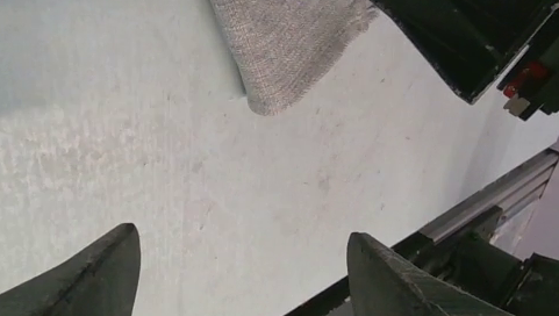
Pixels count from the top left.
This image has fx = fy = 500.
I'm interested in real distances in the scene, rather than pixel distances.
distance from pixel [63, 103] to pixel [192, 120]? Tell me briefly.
Pixel [63, 103] and pixel [192, 120] are 0.059 metres apart.
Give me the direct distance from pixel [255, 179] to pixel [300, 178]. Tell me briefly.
The distance of pixel [255, 179] from pixel [300, 178] is about 0.040 metres.
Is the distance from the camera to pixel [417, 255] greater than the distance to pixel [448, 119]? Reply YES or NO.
YES.
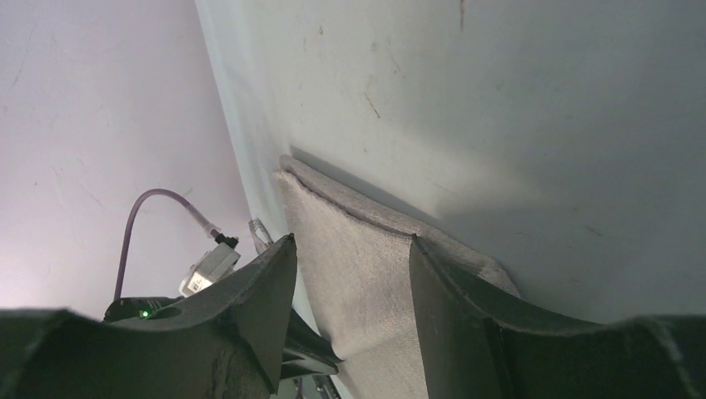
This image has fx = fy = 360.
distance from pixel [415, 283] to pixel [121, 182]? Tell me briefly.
Pixel [415, 283] and pixel [121, 182] are 0.764 metres apart.
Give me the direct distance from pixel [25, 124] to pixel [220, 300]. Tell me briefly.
The distance of pixel [25, 124] from pixel [220, 300] is about 0.760 metres.
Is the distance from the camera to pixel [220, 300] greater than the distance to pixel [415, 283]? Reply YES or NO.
NO.
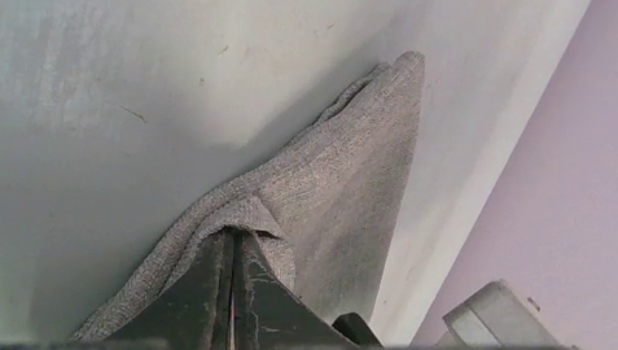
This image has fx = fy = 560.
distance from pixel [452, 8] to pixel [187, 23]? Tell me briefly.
Pixel [452, 8] and pixel [187, 23] are 0.171 metres apart.
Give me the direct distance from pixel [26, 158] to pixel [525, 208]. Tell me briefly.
The distance of pixel [26, 158] from pixel [525, 208] is about 0.811 metres.
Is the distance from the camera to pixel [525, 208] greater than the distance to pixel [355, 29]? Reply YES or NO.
YES.
